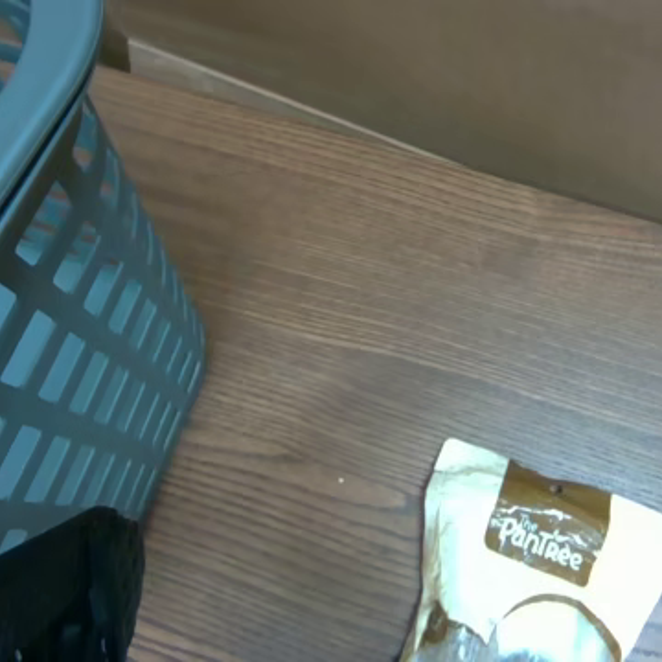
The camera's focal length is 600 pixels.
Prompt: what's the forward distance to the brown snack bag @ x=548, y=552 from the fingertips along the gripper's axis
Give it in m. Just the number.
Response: 0.192

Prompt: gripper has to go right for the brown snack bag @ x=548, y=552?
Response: Yep.

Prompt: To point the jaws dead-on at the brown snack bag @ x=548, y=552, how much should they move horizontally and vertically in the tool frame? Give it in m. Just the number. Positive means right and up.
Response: 0.076, -0.203

